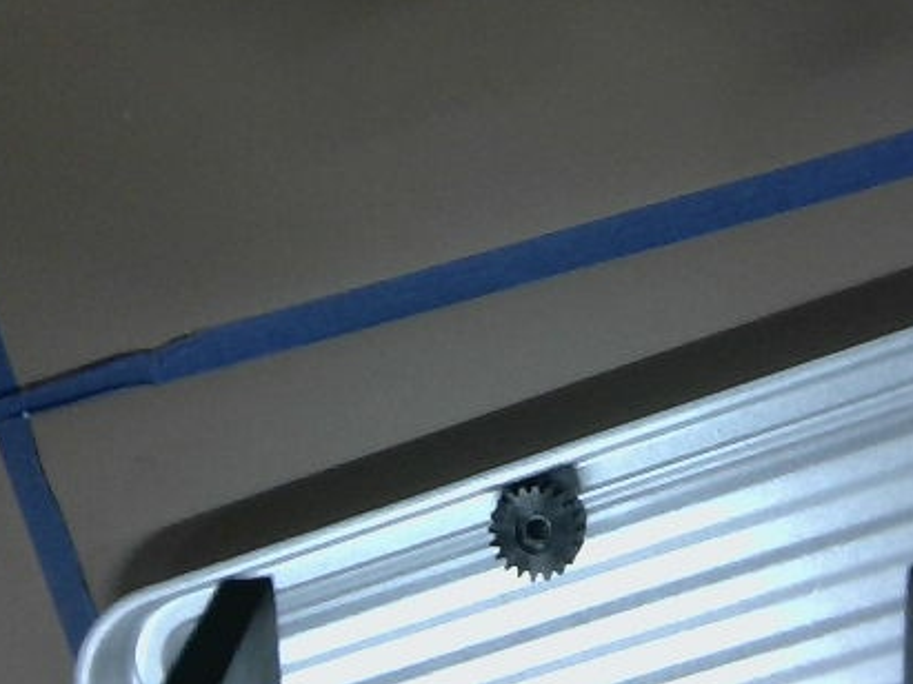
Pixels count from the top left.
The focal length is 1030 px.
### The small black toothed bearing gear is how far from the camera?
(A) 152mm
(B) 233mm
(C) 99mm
(B)

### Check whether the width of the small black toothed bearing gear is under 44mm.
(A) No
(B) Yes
(B)

